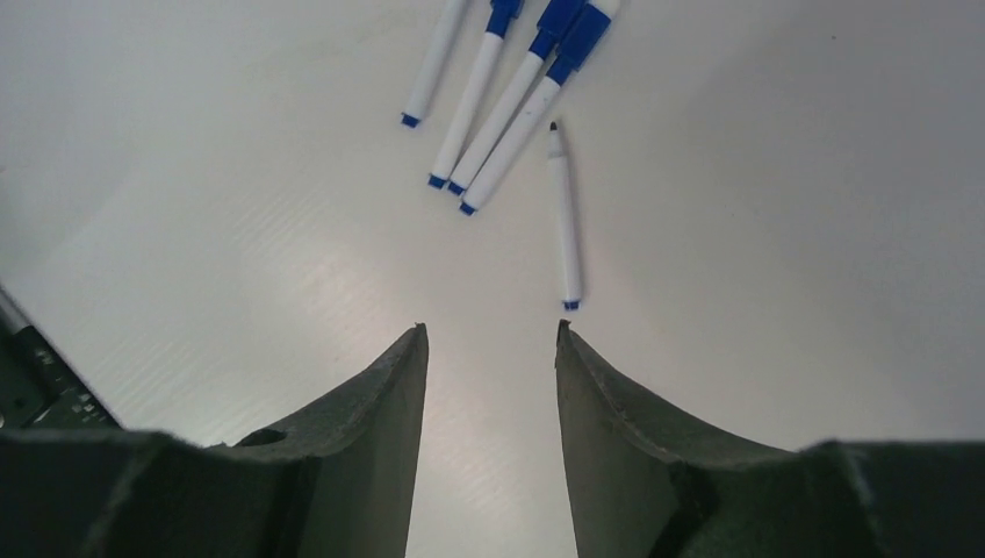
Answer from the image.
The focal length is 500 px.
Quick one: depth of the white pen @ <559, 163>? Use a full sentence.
From the viewpoint of this photo, the white pen @ <559, 163> is 229 mm away.
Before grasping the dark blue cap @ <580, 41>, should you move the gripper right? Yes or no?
Yes.
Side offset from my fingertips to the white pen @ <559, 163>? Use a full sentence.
The side-to-side move that centers the gripper on the white pen @ <559, 163> is 30 mm right.
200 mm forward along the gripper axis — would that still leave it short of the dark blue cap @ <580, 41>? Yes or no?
No.
